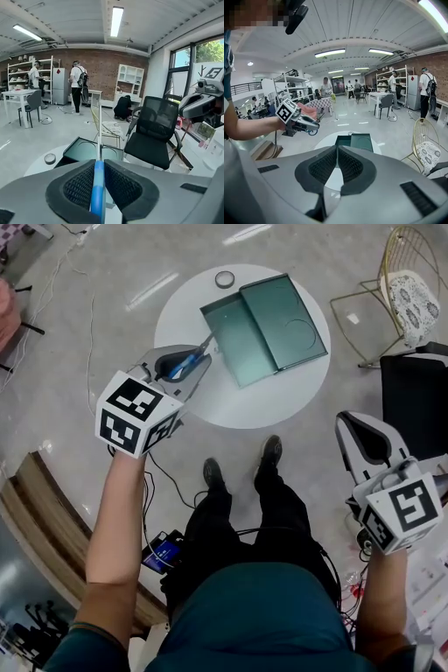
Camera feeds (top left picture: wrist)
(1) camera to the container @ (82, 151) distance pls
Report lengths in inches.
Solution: 19.0
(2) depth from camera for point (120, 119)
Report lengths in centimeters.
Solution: 438.4
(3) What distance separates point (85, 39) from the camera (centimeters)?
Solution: 440.5
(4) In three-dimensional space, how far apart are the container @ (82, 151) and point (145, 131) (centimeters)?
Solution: 152.4
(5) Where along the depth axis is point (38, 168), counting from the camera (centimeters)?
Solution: 36.3
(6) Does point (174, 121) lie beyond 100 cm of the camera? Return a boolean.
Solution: True
